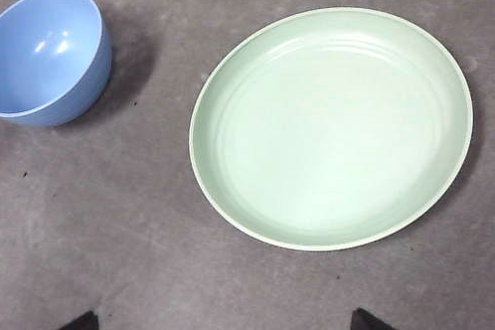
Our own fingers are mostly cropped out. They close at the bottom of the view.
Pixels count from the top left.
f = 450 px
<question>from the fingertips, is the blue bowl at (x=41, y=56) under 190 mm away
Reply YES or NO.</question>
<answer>NO</answer>
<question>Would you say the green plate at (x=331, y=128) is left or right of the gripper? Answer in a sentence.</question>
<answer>Relative to the gripper, the green plate is on the right.</answer>
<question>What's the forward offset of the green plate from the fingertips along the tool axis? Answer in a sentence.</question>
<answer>In the gripper's forward direction, the gap from the tips to the green plate measures 247 mm.</answer>
